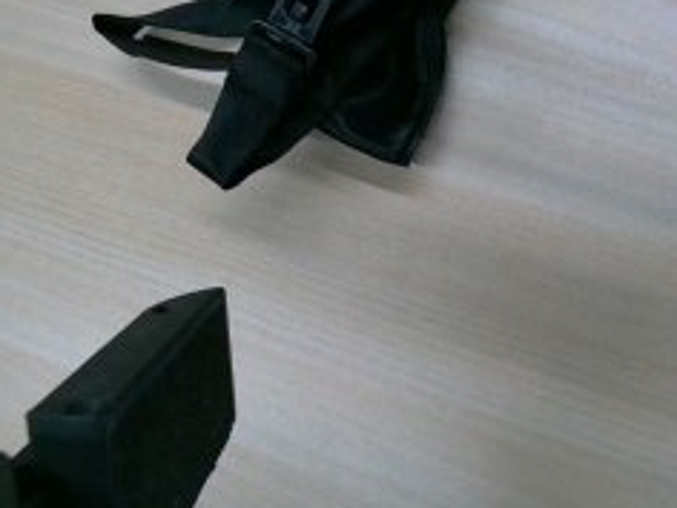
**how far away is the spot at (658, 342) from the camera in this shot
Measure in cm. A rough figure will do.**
The camera is 13 cm from the spot at (658, 342).

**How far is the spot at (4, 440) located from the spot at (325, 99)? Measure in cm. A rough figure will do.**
Just about 14 cm.

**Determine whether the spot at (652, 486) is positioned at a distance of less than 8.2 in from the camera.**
yes

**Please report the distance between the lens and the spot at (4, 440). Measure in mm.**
It's 189 mm away.

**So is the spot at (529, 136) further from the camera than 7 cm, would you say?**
yes

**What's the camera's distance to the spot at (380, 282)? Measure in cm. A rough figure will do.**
About 16 cm from the camera.

